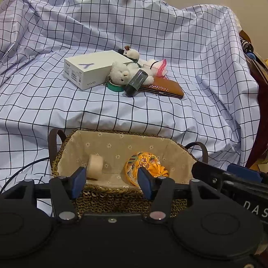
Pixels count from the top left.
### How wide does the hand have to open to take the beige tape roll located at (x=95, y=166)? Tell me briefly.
I'd estimate 30 millimetres.

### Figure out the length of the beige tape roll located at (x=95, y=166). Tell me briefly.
Probably 53 millimetres.

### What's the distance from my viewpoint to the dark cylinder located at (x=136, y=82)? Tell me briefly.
349 millimetres, roughly.

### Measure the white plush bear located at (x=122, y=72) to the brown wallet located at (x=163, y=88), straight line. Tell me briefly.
Approximately 126 millimetres.

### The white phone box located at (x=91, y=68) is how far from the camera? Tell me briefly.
336 millimetres.

